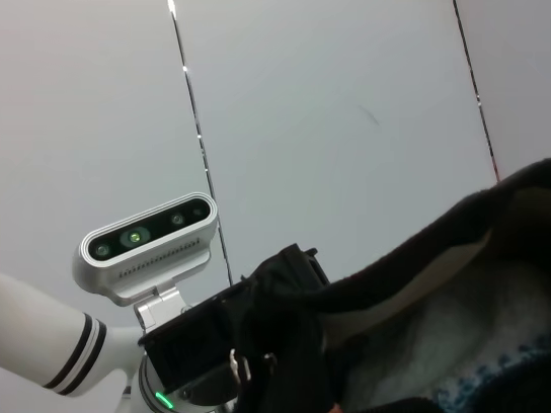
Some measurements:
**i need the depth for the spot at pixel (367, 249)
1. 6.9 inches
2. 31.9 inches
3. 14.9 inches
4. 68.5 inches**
2.

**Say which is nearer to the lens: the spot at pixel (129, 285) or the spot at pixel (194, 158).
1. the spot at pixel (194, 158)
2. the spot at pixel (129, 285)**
2.

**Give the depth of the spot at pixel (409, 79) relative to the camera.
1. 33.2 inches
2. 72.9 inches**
1.

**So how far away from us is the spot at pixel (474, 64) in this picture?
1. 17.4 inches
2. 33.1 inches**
2.

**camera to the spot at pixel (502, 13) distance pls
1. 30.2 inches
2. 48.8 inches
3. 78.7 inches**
1.

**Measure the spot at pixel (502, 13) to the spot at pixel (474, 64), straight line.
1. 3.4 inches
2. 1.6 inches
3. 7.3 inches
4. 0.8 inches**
1.

